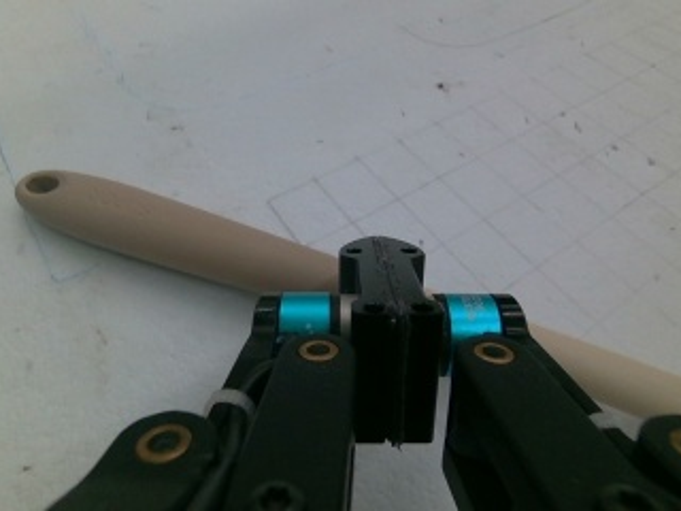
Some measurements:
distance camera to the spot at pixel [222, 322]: 13.5 centimetres
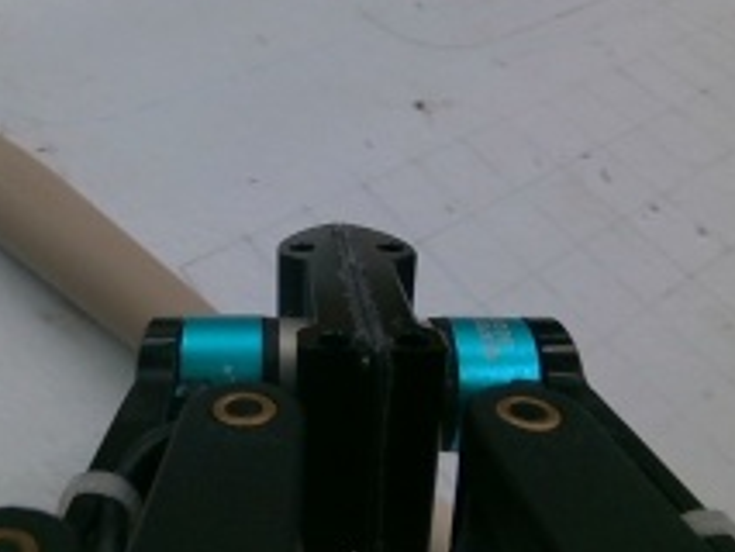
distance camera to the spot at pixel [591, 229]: 22.0 centimetres
